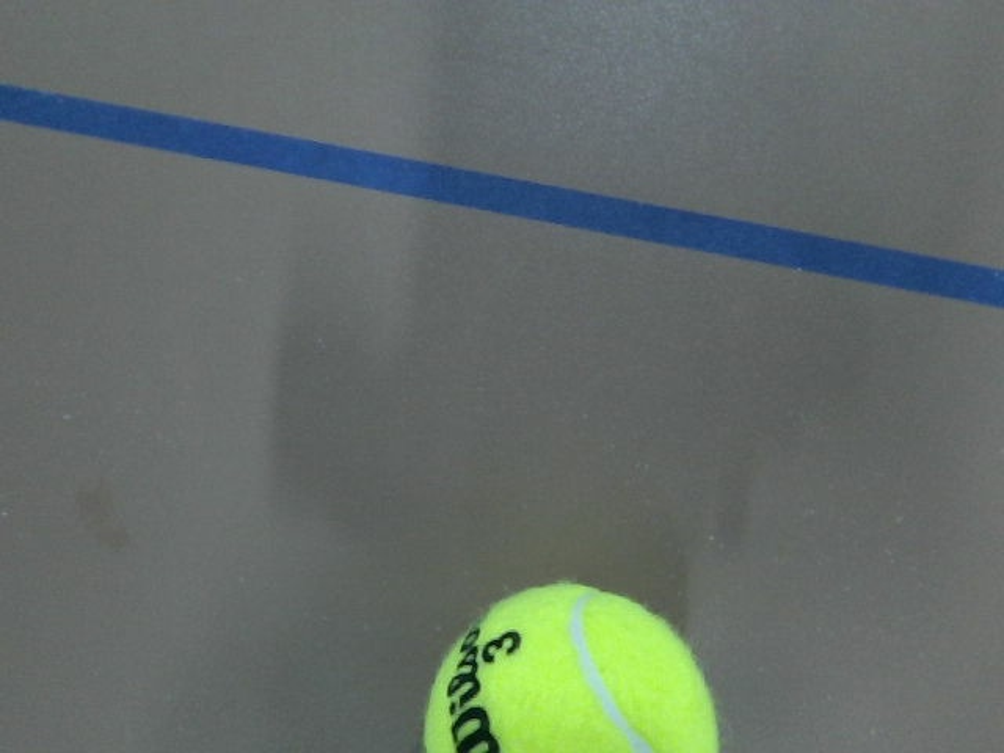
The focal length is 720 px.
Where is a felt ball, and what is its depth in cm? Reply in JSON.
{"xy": [567, 667], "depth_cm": 14.7}
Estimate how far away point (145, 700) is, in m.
0.207
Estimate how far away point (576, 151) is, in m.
0.195
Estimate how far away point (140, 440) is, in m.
0.203
